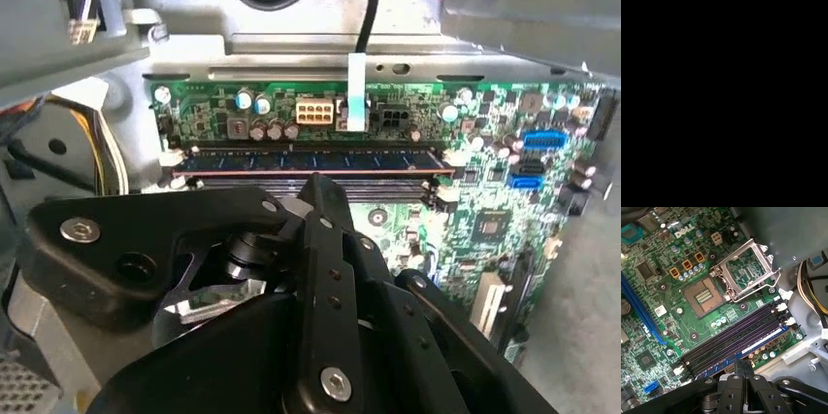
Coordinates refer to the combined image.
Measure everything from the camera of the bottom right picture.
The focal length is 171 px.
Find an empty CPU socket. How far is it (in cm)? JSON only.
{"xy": [705, 297], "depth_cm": 22.1}
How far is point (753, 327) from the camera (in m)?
0.22
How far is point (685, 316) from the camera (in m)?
0.22
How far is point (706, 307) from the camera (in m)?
0.22
